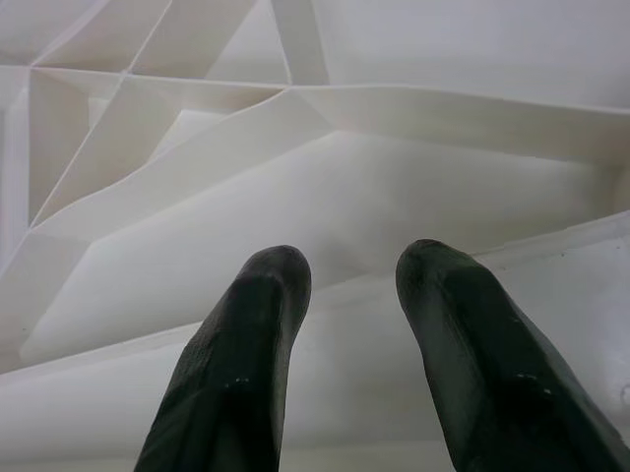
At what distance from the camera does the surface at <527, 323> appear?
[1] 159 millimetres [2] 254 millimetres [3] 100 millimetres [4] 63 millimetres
[4]
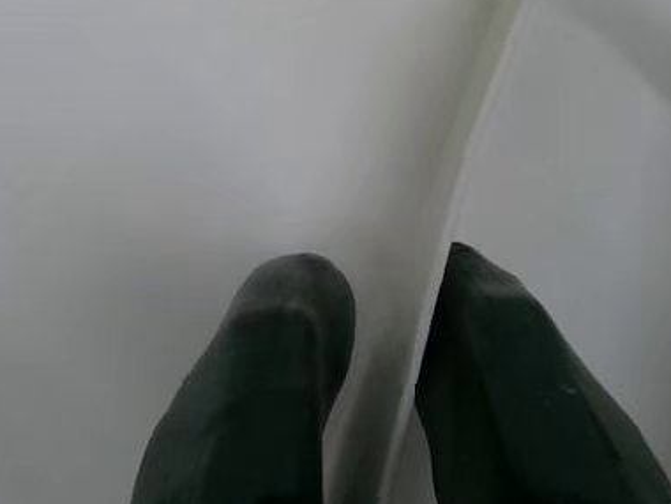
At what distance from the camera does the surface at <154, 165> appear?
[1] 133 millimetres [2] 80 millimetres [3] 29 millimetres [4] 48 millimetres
[1]
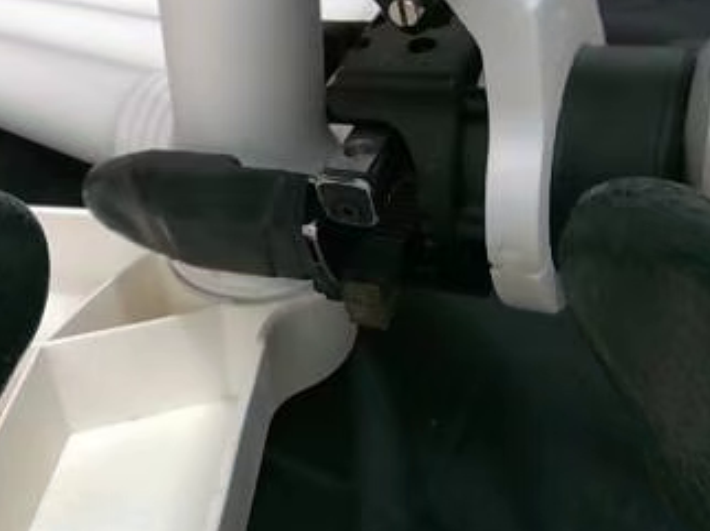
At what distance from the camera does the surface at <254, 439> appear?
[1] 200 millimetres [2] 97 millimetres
[1]
